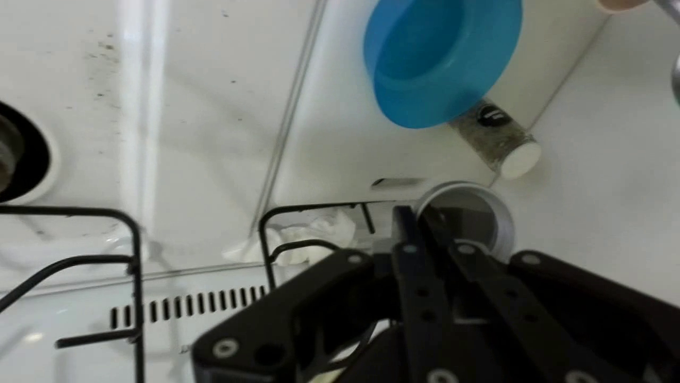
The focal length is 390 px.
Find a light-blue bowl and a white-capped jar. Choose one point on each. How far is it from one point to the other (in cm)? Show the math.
Light-blue bowl: pixel (443, 59), depth: about 33.0 cm
White-capped jar: pixel (494, 133), depth: about 32.5 cm
Difference in the image plane: about 7.6 cm
Depth difference = 33.0 - 32.5 = 0.5 cm
Distance = sqrt(difference in the image plane^2 + depth difference^2) = sqrt(7.6^2 + 0.5^2) = 7.6 cm
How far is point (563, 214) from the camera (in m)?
0.435
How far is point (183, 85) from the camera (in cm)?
27.6
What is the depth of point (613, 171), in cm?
38.2
